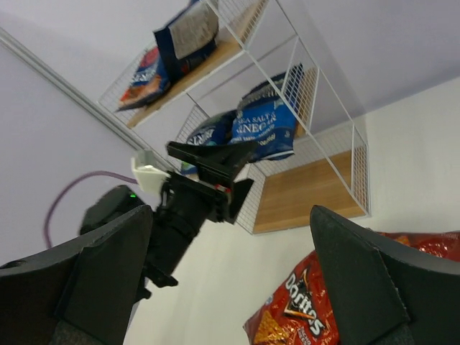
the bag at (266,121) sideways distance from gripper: right by 0.057 m
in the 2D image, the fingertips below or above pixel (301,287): above
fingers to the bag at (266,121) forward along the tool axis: 0.281 m
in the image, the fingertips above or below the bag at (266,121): below
